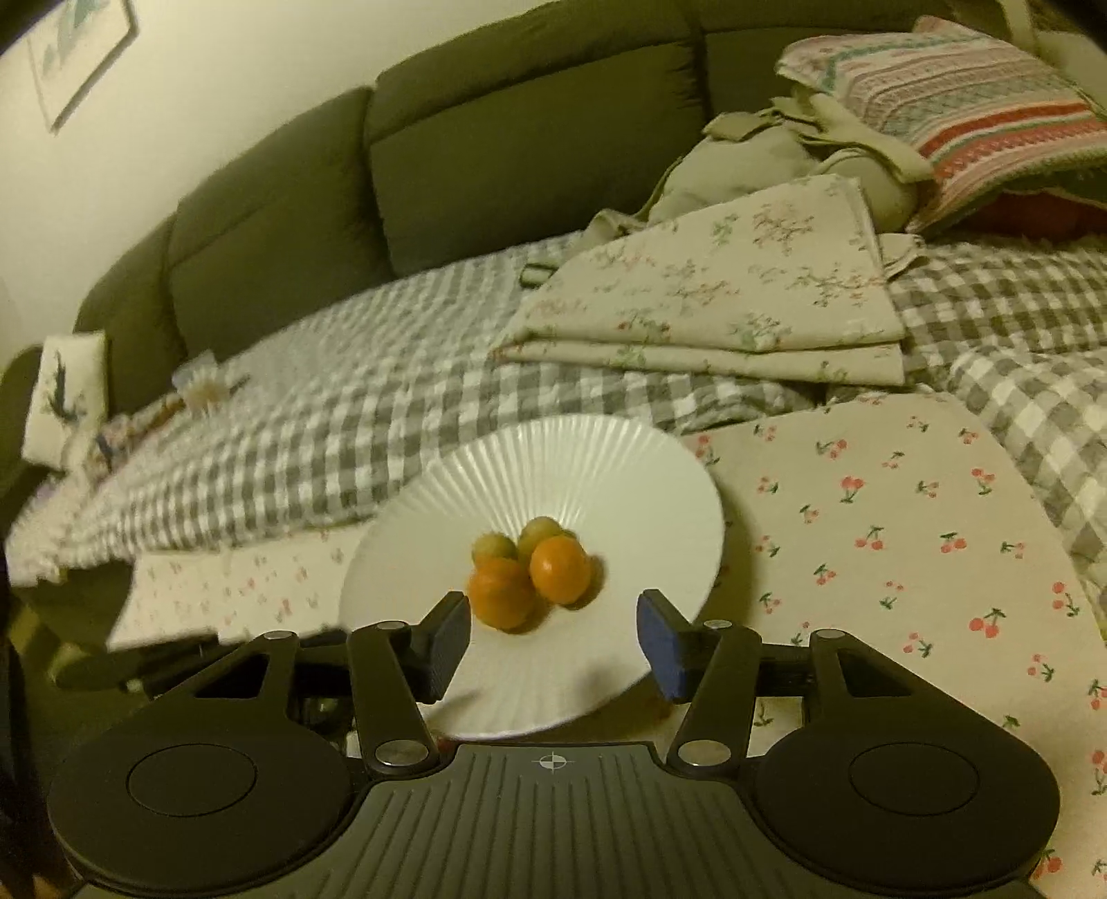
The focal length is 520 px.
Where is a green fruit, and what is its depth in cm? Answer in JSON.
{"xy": [490, 544], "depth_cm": 28.2}
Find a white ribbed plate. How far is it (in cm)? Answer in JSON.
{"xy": [616, 482], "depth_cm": 29.4}
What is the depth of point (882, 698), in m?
0.06
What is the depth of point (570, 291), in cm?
42.5
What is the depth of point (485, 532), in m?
0.32
